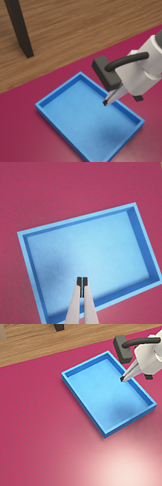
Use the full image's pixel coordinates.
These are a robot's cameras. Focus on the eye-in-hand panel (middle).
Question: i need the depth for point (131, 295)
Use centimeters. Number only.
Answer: 24.8

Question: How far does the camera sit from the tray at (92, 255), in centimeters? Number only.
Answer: 27.5

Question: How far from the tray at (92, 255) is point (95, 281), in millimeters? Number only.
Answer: 61

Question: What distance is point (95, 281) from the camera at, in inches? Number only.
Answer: 10.6

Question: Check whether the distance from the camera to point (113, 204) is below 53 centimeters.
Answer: Yes.

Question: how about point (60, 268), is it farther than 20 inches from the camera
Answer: No.

